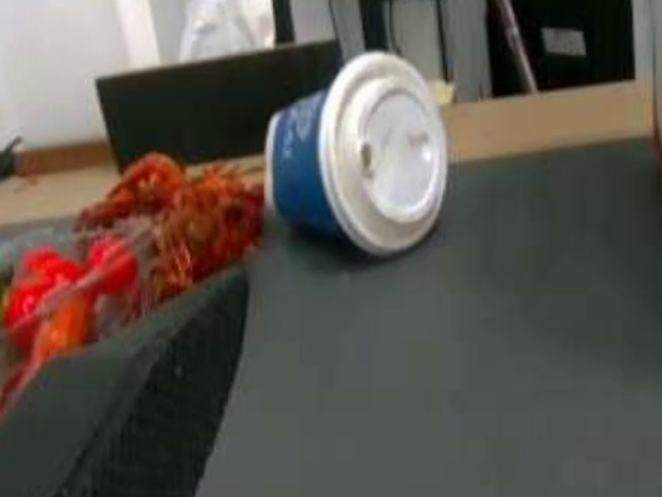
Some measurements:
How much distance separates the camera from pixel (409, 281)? 41.0 cm
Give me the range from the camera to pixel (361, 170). 42.7 cm
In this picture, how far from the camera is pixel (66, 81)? 89.9 cm
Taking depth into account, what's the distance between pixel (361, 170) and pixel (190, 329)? 32.2 cm
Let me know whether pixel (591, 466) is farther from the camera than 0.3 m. no
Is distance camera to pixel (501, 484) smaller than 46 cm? yes
